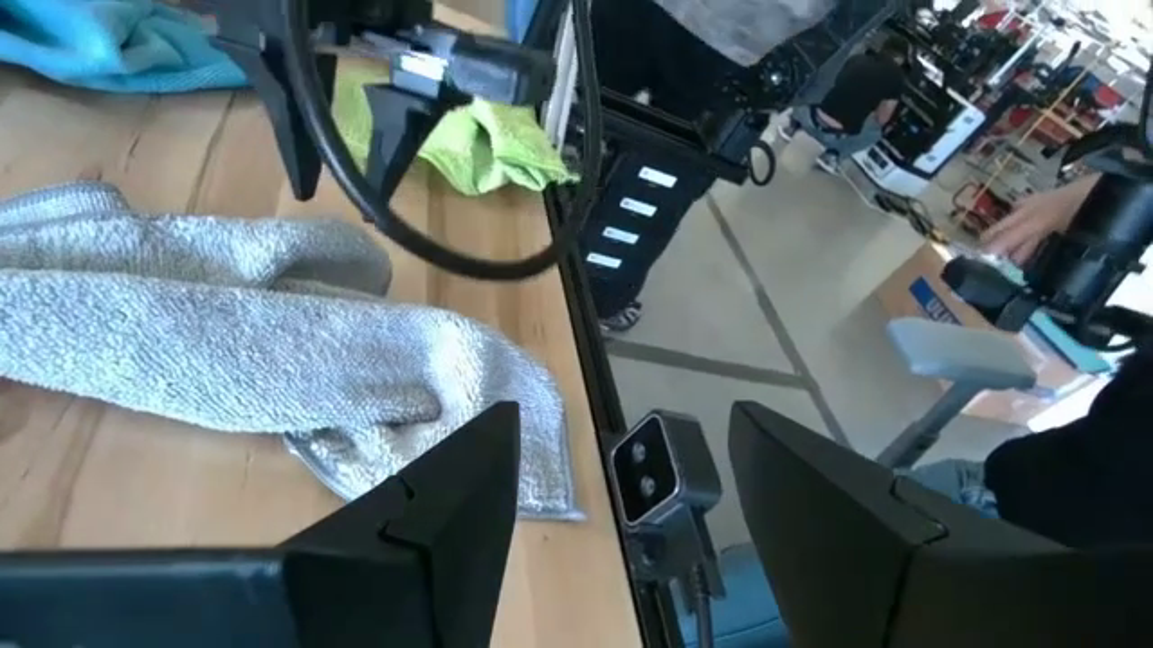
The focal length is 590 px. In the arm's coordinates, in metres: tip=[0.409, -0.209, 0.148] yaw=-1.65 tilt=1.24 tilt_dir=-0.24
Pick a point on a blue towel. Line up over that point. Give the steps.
Blue towel: at (118, 45)
Spot straight below the gripper: below the image
Error right in the image ≈ -0.243 m
Error up in the image ≈ 0.280 m
Image right, in the arm's axes = (cos(yaw), sin(yaw)) = (cos(-1.65), sin(-1.65)) = (-0.079, -0.997)
Image up, in the arm's axes = (-sin(yaw), cos(yaw)) = (0.997, -0.079)
Move = error right * image right + error up * image up = -0.243 * (-0.079, -0.997) + 0.280 * (0.997, -0.079) = (0.298, 0.220) m
Target = tip + move = (0.409, -0.209) + (0.298, 0.220) = (0.707, 0.011) m
Length of the move = sqrt(0.298^2 + 0.220^2) = 0.370 m
Lined up before moving (within 0.02 m)? 0.370 >= 0.02, so no
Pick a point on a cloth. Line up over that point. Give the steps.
Cloth: at (206, 321)
Spot straight below the gripper: below the image
Error right in the image ≈ -0.117 m
Error up in the image ≈ 0.107 m
Image right, in the arm's axes = (cos(yaw), sin(yaw)) = (cos(-1.65), sin(-1.65)) = (-0.079, -0.997)
Image up, in the arm's axes = (-sin(yaw), cos(yaw)) = (0.997, -0.079)
Move = error right * image right + error up * image up = -0.117 * (-0.079, -0.997) + 0.107 * (0.997, -0.079) = (0.116, 0.108) m
Target = tip + move = (0.409, -0.209) + (0.116, 0.108) = (0.525, -0.101) m
Length of the move = sqrt(0.116^2 + 0.108^2) = 0.158 m
Lined up before moving (within 0.02 m)? 0.158 >= 0.02, so no
